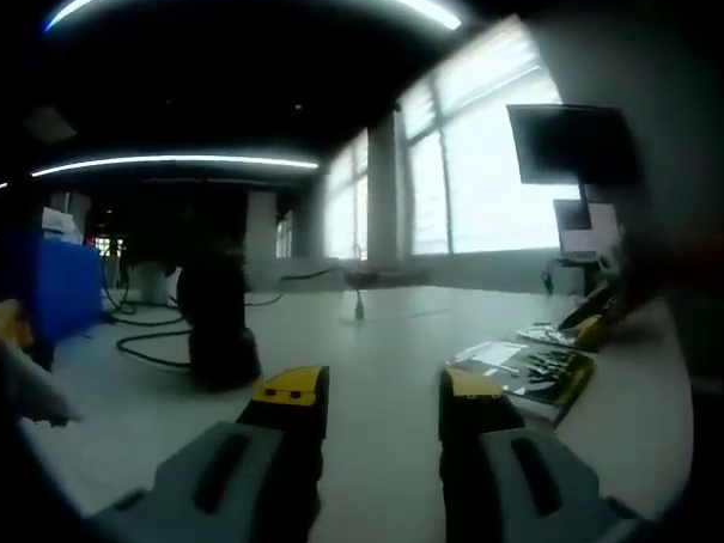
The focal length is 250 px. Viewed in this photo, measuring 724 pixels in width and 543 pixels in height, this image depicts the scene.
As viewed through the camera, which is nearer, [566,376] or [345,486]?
[345,486]

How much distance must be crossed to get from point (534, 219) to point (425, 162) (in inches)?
48.73

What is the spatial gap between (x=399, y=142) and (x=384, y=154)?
0.257 m

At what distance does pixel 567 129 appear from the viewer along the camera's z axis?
2.451 feet

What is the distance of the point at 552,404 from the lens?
160mm

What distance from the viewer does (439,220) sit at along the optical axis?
2.145 meters

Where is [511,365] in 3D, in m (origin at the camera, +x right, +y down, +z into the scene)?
(0.182, 0.116, 0.257)

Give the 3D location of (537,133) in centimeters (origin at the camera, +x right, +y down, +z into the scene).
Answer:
(79.5, -64.1, 82.9)

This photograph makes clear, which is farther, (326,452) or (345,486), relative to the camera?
(326,452)

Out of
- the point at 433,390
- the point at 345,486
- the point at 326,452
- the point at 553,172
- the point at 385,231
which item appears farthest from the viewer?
the point at 385,231

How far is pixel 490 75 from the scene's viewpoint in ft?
4.489

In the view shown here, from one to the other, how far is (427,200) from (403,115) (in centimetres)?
108.8

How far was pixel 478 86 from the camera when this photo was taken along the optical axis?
4.937 ft

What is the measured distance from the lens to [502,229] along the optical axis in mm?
1580

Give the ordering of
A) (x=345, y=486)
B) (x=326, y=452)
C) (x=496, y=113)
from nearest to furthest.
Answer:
(x=345, y=486)
(x=326, y=452)
(x=496, y=113)

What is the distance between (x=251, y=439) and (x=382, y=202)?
2955 mm

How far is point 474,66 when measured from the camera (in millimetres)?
1462

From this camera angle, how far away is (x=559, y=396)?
167 mm

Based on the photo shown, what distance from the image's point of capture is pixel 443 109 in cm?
189.0

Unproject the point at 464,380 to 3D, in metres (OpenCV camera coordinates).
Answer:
(0.039, 0.042, 0.085)

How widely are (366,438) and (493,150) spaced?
6.413 feet

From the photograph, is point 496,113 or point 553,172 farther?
point 496,113

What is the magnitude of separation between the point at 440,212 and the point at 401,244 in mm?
630
